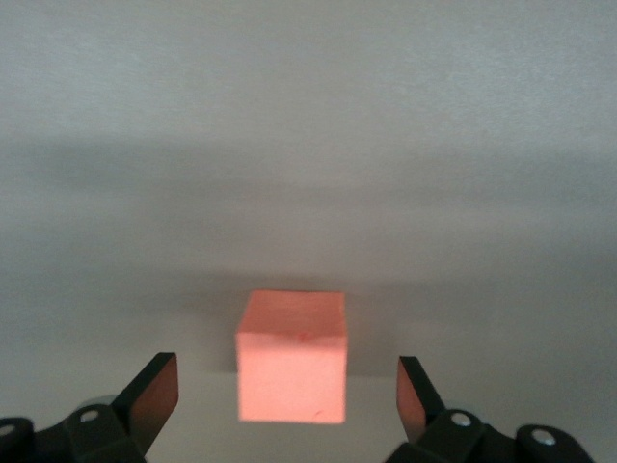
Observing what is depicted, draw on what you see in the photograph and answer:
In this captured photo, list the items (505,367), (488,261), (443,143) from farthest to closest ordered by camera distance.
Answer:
(505,367) → (488,261) → (443,143)

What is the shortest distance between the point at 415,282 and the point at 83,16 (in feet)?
0.843

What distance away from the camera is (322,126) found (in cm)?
22.5

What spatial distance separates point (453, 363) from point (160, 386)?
0.694 feet

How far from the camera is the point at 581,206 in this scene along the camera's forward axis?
0.237 m

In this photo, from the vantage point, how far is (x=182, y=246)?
0.817ft

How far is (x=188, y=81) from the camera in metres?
0.219

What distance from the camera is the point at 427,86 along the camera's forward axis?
0.218m

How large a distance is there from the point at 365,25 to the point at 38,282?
0.272m

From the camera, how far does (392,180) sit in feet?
0.768

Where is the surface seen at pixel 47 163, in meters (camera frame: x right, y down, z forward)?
(-0.167, -0.046, 0.235)

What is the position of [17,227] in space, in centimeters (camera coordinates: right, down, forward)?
(-19.6, -0.6, 24.7)

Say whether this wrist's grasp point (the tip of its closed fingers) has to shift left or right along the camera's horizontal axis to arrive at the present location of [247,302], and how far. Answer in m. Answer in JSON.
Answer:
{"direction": "left", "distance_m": 0.034}

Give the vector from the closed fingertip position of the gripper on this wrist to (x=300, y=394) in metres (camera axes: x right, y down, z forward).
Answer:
(0.004, 0.027, 0.045)

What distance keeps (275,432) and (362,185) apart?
0.667ft

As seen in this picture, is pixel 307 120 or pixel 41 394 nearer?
pixel 307 120

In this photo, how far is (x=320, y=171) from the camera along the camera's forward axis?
23.3 centimetres

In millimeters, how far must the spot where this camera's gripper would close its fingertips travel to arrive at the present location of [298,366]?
40

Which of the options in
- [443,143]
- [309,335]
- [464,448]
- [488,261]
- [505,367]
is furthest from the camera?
[505,367]

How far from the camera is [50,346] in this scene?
10.76 inches

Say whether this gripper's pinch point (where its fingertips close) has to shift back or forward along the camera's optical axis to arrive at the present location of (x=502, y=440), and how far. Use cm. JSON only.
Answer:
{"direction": "back", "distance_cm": 6.1}

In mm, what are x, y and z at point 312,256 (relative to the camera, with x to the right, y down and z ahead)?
(1, 14, 249)

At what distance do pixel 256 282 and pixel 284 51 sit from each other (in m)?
0.145

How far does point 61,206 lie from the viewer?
0.796 ft

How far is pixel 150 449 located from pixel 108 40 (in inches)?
11.67

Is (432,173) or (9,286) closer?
(432,173)

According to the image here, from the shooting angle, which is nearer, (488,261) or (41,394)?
(488,261)
